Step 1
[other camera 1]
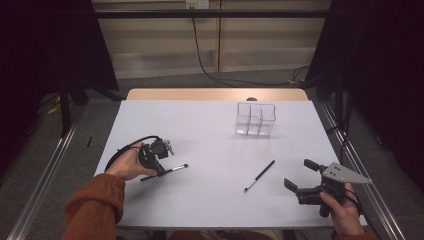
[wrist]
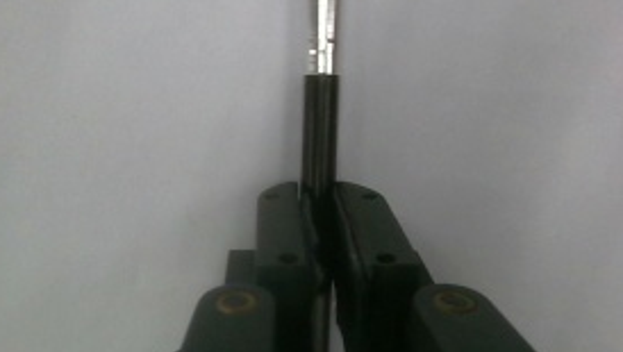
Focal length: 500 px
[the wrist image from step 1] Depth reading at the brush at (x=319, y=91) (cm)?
10.5 cm

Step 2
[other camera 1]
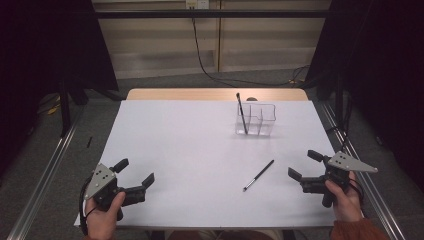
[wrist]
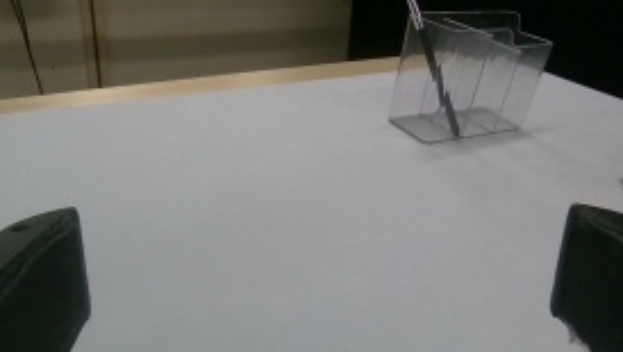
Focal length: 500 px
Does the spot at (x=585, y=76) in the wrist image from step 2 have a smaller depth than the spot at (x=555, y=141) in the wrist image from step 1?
no

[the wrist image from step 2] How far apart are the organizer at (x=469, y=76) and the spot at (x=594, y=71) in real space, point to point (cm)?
66.5 cm

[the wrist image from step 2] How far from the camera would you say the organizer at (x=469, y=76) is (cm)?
42.9 cm

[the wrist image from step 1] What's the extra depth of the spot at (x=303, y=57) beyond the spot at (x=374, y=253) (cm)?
3.1 cm

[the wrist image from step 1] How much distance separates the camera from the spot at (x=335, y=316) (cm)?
9.2 cm

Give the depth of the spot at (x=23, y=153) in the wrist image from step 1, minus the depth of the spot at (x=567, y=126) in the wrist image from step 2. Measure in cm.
-42.5 cm

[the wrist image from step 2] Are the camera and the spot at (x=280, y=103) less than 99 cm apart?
yes

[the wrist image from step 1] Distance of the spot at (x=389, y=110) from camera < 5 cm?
no

